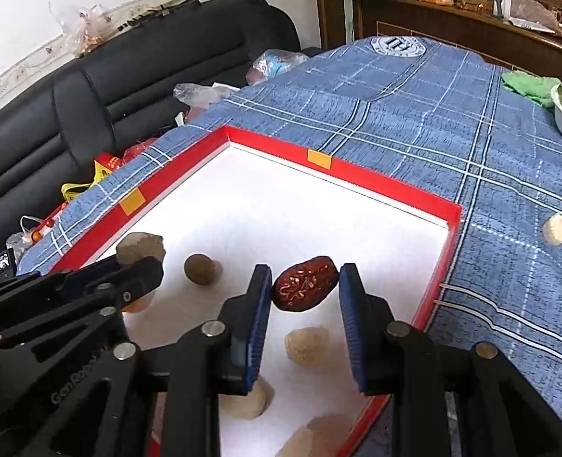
how far apart the brown round fruit at (199, 268) and the pale chunk at (555, 230) -> 282 mm
how far apart the spot at (163, 306) and the dark red date at (304, 283) -> 131 mm
how far apart the spot at (270, 183) and the spot at (123, 27) -> 1108 mm
how far apart the spot at (127, 231) and the spot at (209, 254) -> 92 mm
how far apart the spot at (298, 154) and the spot at (102, 129) -> 881 mm
If you measured from the camera, would the pale chunk at (555, 230) or the spot at (123, 27) be closer? -> the pale chunk at (555, 230)
Depth to the dark red date at (304, 283), please. -> 109 mm
